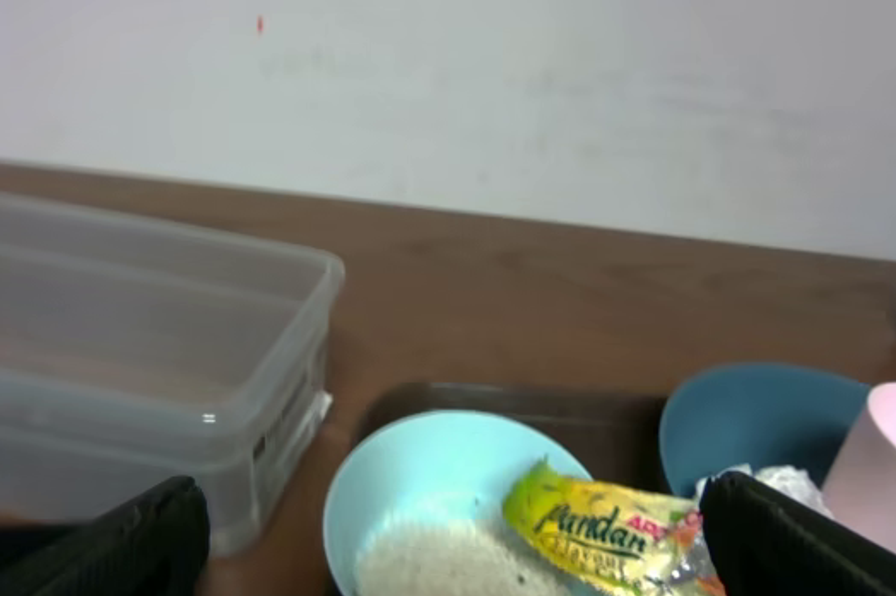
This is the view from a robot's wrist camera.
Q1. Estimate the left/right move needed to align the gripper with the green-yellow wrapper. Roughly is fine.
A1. 62 mm right

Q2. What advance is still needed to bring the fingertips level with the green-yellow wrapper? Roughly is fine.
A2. About 81 mm

